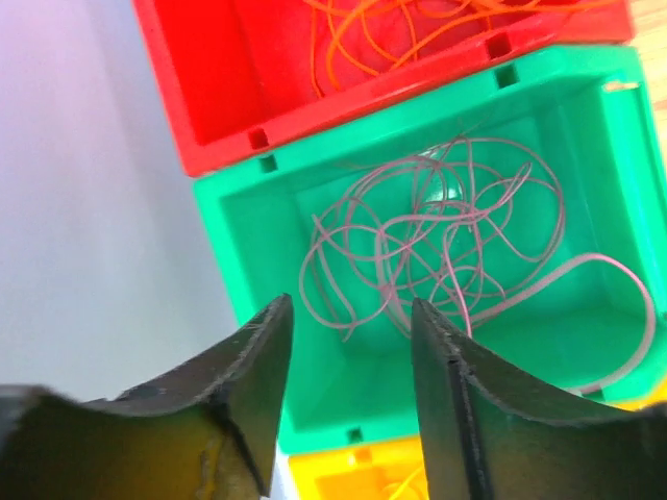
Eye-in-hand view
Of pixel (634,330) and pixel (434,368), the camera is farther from pixel (634,330).
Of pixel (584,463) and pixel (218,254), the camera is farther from pixel (218,254).
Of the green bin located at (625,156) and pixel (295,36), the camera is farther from pixel (295,36).
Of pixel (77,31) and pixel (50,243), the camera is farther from pixel (77,31).
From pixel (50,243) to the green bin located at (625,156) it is 24 centimeters.
